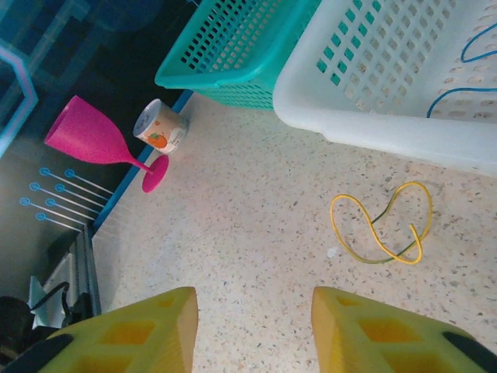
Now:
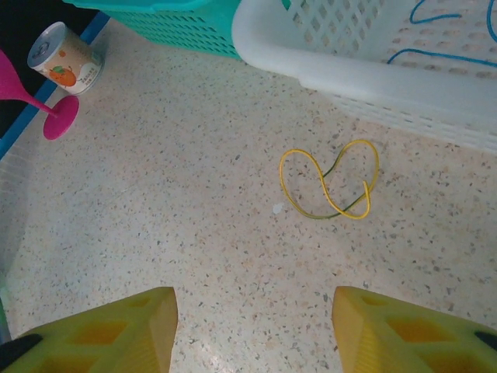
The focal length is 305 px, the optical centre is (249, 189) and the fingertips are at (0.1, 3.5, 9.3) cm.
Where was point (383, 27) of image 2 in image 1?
[432, 69]
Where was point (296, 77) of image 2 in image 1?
[321, 132]
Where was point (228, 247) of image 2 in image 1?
[285, 290]
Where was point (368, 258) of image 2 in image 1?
[426, 307]
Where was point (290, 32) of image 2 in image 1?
[328, 91]
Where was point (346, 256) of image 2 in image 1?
[402, 303]
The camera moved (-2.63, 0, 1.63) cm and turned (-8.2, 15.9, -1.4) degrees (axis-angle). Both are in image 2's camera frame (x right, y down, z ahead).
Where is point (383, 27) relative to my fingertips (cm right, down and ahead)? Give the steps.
Same point in image 1: (432, 69)
Lens distortion: small
Corrected for the turn = (432, 69) rotated by (8.2, -15.9, 1.4) degrees = (342, 37)
Parallax in x = 342 − 383 = -41 px
Pixels from centre = 342 − 249 = 93 px
Depth = (focal length × move right − pixels from centre × move ahead) / parallax = (305 × (-2.63) − 93 × 1.63) / (-41) = (-802.15 − 151.59) / (-41) = -953.74 / (-41) = 23.3 cm
Right of the camera = (x − centre x) × depth / focal length = (383 − 249) × 23.3 / 305 = 10.2 cm
Down from the camera = (y − centre y) × depth / focal length = (27 − 189) × 23.3 / 305 = -12.4 cm
From the fingertips = (right, down, depth) − fingertips = (10.2, -12.4, 23.3) − (0.1, 3.5, 9.3) = (10.1, -15.9, 14.0) cm
Between the fingers? no
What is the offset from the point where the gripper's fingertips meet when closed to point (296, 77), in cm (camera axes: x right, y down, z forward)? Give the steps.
Same point in image 1: (321, 132)
Lens distortion: small
Corrected for the turn = (321, 132) rotated by (8.2, -15.9, 1.4) degrees = (238, 88)
Parallax in x = 238 − 296 = -58 px
Pixels from centre = 238 − 249 = -11 px
Depth = (focal length × move right − pixels from centre × move ahead) / parallax = (305 × (-2.63) − (-11) × 1.63) / (-58) = (-802.15 − (-17.93)) / (-58) = -784.22 / (-58) = 13.5 cm
Right of the camera = (x − centre x) × depth / focal length = (296 − 249) × 13.5 / 305 = 2.1 cm
Down from the camera = (y − centre y) × depth / focal length = (77 − 189) × 13.5 / 305 = -5.0 cm
From the fingertips = (right, down, depth) − fingertips = (2.1, -5.0, 13.5) − (0.1, 3.5, 9.3) = (2.0, -8.5, 4.2) cm
Between the fingers? no
